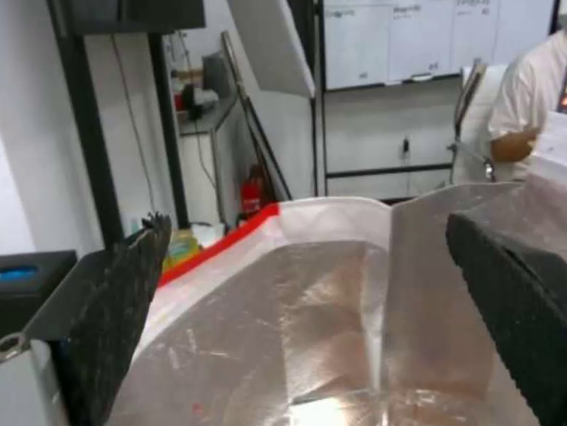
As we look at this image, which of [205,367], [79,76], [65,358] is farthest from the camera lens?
[79,76]

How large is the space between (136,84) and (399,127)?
222.7cm

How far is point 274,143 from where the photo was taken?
295.8cm

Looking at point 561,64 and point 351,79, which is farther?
point 351,79

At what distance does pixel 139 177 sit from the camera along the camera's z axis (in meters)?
1.204

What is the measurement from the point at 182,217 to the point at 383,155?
1982 mm

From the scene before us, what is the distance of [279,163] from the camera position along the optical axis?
300.9 centimetres

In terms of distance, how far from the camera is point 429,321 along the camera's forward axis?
0.308 m

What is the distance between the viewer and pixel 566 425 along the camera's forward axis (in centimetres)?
7.4

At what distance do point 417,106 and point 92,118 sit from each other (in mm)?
2590

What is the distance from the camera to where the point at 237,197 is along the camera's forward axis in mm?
2506

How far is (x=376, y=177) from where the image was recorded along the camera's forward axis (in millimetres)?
2984

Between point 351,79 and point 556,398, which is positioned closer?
point 556,398

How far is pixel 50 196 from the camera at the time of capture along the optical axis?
0.782m

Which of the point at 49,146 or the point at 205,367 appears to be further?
the point at 49,146

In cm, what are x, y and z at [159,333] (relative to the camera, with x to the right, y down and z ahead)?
(-8.5, 6.2, 23.4)

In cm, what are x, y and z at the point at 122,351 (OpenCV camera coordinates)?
(-4.3, 2.8, 9.1)

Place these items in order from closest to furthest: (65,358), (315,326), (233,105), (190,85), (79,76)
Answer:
(65,358), (315,326), (79,76), (190,85), (233,105)

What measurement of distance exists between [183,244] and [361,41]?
1.979 meters

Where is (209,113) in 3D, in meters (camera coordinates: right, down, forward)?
(-0.440, -0.443, 2.056)

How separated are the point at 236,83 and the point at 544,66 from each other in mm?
1988

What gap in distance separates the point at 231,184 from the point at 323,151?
0.926 m

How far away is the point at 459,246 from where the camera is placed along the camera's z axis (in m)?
0.120
